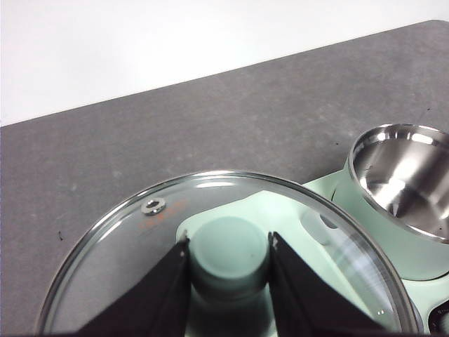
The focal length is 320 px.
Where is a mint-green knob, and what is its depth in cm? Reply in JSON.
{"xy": [229, 246], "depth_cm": 11.0}
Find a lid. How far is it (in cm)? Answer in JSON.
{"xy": [359, 272], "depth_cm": 15.8}
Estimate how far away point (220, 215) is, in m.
0.177
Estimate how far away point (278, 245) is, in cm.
10.7
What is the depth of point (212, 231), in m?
0.115
